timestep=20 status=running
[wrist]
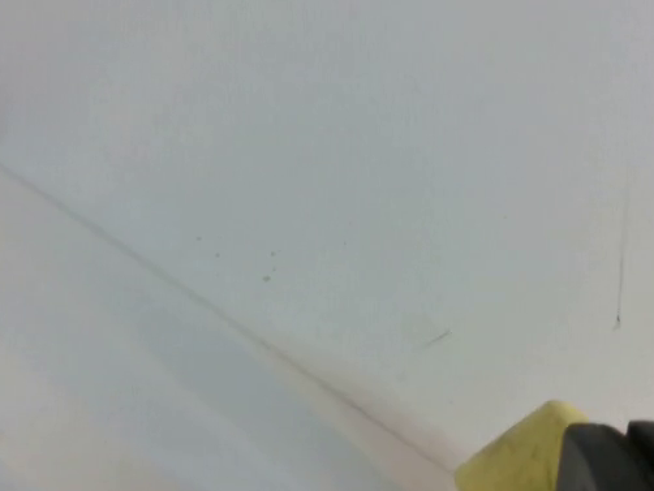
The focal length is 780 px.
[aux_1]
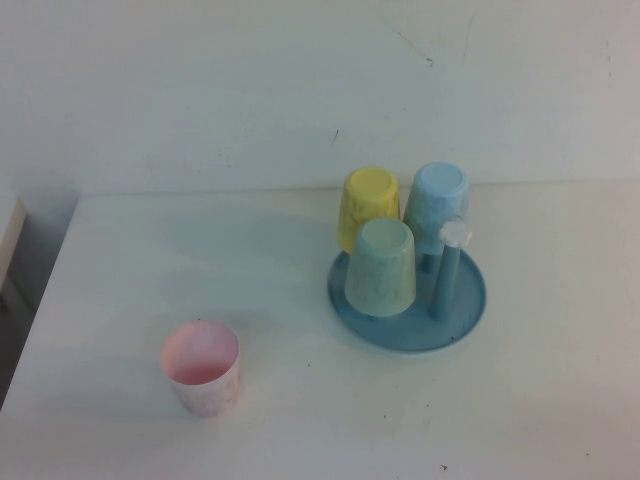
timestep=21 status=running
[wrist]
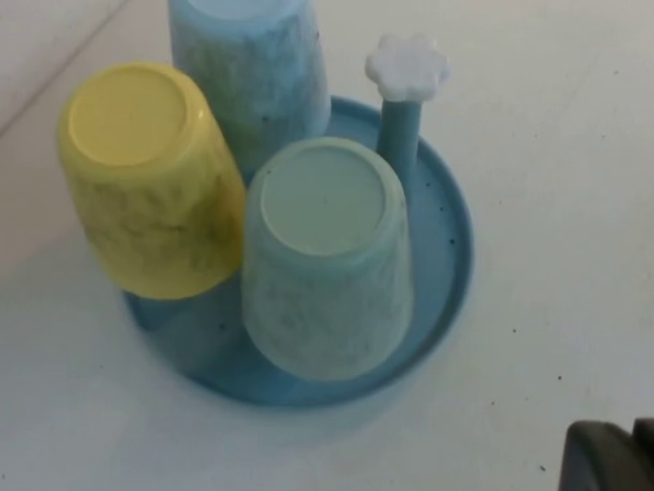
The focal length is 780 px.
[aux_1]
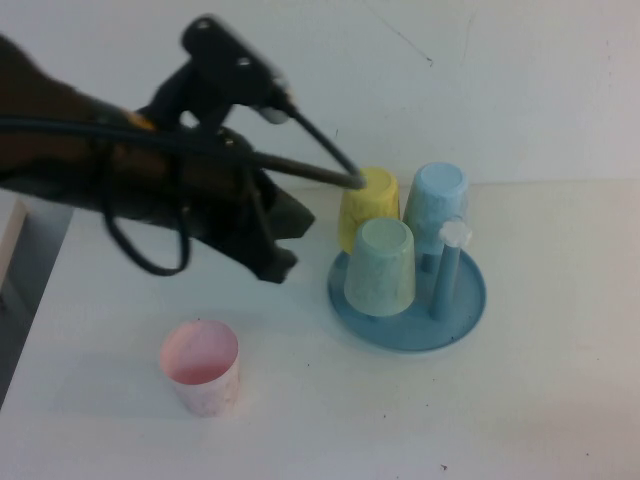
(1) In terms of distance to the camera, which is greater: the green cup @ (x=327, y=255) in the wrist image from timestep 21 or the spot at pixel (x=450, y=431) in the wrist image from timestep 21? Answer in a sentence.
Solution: Comparing how far the green cup @ (x=327, y=255) in the wrist image from timestep 21 and the spot at pixel (x=450, y=431) in the wrist image from timestep 21 are from the camera, the farther is the spot at pixel (x=450, y=431) in the wrist image from timestep 21.
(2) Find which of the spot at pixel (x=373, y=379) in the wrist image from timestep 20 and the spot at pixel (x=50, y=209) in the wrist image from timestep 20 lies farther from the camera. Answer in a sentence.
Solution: As for the spot at pixel (x=373, y=379) in the wrist image from timestep 20 and the spot at pixel (x=50, y=209) in the wrist image from timestep 20, the farther away is the spot at pixel (x=373, y=379) in the wrist image from timestep 20.
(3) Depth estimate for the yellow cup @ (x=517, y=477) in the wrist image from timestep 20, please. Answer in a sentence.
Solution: The photo places the yellow cup @ (x=517, y=477) in the wrist image from timestep 20 at a depth of 49.2 centimetres.
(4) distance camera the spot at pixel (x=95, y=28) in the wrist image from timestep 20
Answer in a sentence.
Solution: The spot at pixel (x=95, y=28) in the wrist image from timestep 20 is at a depth of 51.4 centimetres.
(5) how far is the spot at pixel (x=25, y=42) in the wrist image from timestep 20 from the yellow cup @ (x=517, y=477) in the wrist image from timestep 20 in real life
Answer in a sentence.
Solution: The distance of the yellow cup @ (x=517, y=477) in the wrist image from timestep 20 from the spot at pixel (x=25, y=42) in the wrist image from timestep 20 is about 41.4 centimetres.
